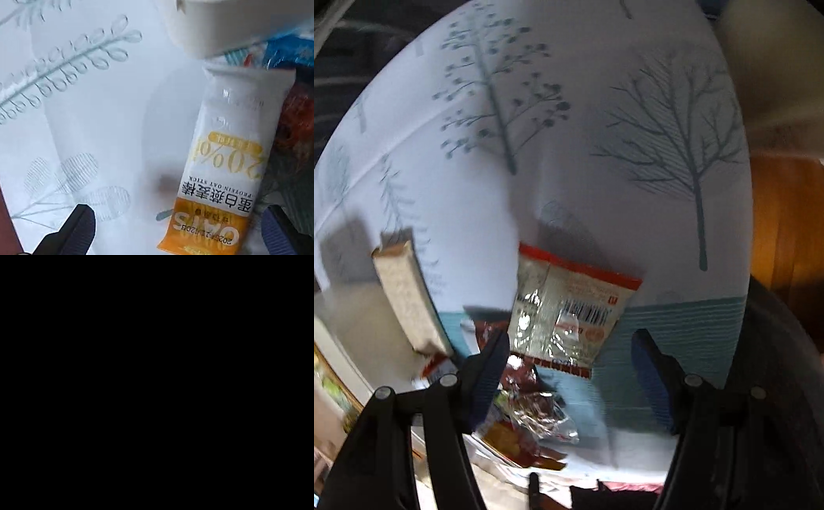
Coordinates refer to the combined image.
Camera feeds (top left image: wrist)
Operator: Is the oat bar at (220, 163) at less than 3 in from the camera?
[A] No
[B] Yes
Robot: A
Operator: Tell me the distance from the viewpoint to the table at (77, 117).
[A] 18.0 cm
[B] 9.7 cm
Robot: A
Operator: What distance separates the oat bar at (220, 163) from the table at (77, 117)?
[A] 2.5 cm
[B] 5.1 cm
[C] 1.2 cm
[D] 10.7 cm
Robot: D
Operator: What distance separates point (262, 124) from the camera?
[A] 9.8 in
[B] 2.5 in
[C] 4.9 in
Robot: C
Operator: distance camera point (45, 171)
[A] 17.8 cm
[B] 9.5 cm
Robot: A
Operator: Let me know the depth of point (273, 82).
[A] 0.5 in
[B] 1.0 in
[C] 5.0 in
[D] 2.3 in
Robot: C
